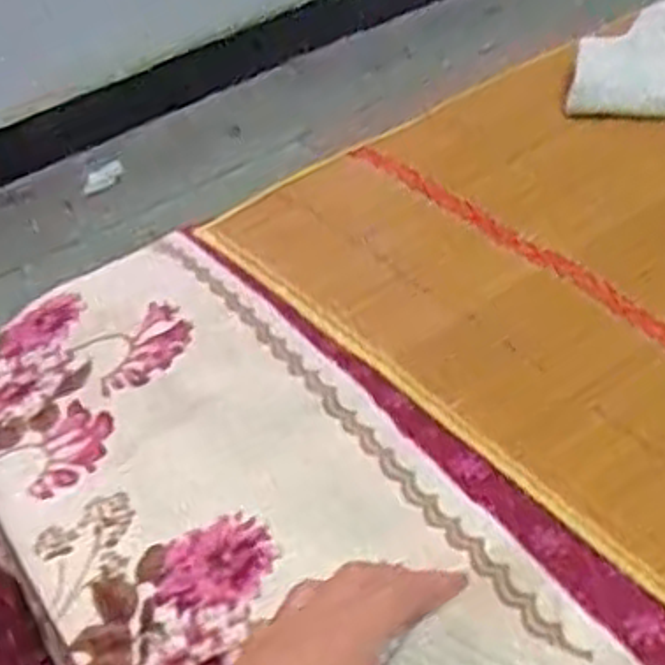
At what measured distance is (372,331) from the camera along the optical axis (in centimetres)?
69.0

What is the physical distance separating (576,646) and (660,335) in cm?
23.2

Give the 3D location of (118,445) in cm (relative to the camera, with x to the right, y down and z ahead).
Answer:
(-12.3, 6.5, 63.4)

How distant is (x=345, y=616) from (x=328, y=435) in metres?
0.177

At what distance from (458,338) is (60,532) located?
259mm

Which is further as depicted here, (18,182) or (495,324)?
(18,182)

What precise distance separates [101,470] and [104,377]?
67mm

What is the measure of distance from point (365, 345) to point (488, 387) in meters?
0.082

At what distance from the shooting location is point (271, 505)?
0.587 meters

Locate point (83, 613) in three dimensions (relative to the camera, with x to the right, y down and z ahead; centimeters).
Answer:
(-12.6, 14.2, 56.2)

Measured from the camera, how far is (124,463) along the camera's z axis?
62.6 centimetres

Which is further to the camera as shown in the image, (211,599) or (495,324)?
(495,324)

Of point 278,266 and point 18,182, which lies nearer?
point 278,266

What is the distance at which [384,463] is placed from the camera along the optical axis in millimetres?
586

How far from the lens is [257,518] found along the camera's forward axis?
1.916 ft

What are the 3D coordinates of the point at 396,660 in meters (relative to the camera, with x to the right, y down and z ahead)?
(0.029, 0.144, 0.483)

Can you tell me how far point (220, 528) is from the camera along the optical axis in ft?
1.914

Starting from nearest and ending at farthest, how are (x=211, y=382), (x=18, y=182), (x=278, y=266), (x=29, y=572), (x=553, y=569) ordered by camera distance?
1. (x=553, y=569)
2. (x=29, y=572)
3. (x=211, y=382)
4. (x=278, y=266)
5. (x=18, y=182)

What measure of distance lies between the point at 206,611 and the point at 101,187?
1.345 meters

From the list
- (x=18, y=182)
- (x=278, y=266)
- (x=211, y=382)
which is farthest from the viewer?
(x=18, y=182)

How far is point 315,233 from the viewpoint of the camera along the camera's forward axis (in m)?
0.775

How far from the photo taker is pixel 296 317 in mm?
694

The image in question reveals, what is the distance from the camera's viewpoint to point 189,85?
1.946 m
